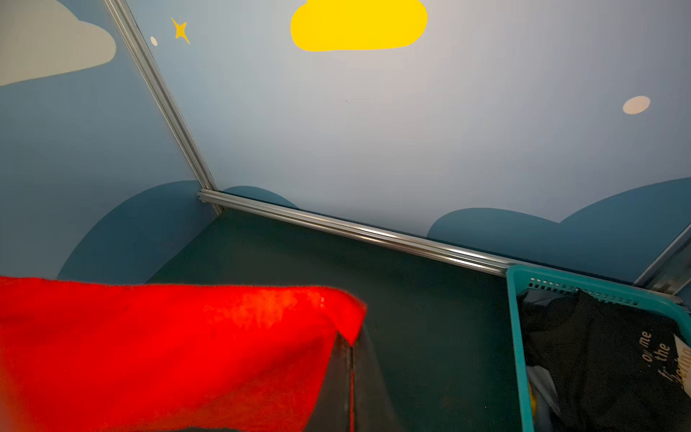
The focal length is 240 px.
quick q: the spot at pixel 111,84 under 920 mm from the cam? (yes/no) yes
In this picture, how far from the camera is the spot at pixel 445,184? In mm, please. 513
how far away is the spot at pixel 614,301 from the camera in this shot
In mm, please. 439
Can you tell how far the spot at pixel 323,227 is from the camera? In mm, please. 714
Estimate depth: the spot at pixel 418,349. In mm, please. 508
